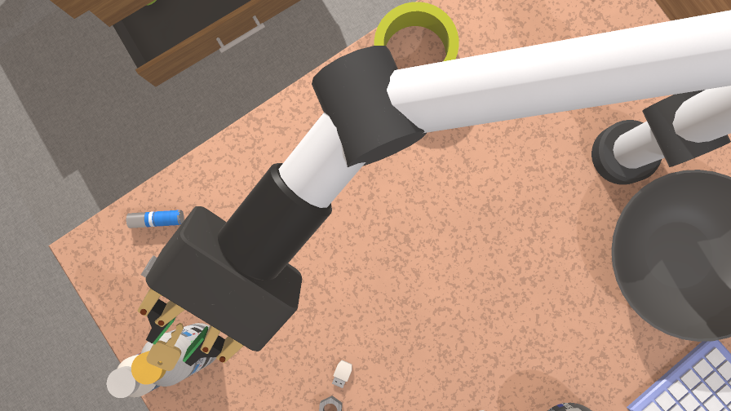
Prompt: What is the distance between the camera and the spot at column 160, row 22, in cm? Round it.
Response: 160

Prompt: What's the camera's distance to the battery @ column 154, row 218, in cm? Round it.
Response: 77

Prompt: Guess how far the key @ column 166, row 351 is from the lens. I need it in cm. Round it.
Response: 49

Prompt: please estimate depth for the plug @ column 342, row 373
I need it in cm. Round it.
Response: 76

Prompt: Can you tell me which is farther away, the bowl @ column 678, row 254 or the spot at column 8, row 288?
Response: spot at column 8, row 288

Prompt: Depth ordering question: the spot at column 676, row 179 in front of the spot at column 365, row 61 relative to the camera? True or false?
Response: false

